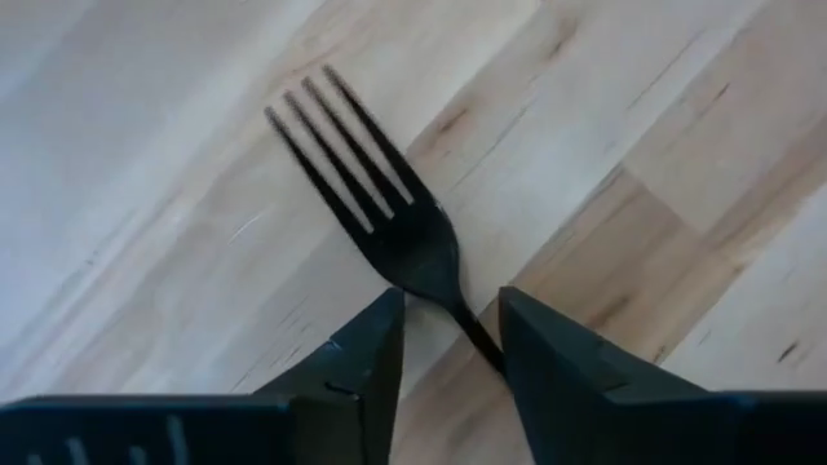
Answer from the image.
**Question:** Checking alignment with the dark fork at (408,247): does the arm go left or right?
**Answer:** Pretty sure it's left.

